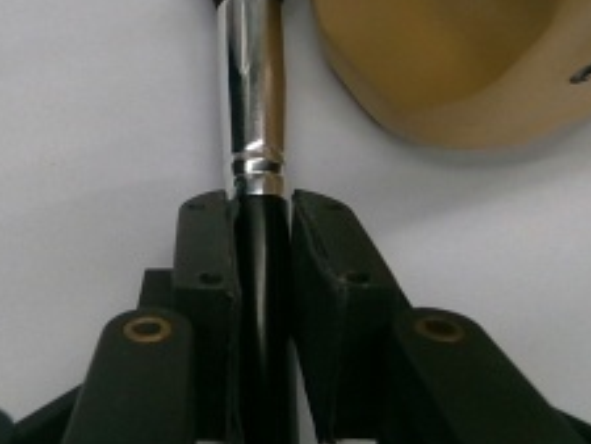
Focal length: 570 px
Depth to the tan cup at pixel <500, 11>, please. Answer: approx. 8.9 cm
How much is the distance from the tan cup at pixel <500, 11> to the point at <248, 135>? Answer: approx. 4.2 cm
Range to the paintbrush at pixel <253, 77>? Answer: approx. 10.1 cm
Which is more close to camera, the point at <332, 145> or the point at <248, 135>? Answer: the point at <248, 135>
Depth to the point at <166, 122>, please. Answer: approx. 11.9 cm
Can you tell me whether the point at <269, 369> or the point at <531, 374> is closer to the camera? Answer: the point at <269, 369>
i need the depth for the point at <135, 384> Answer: approx. 5.7 cm
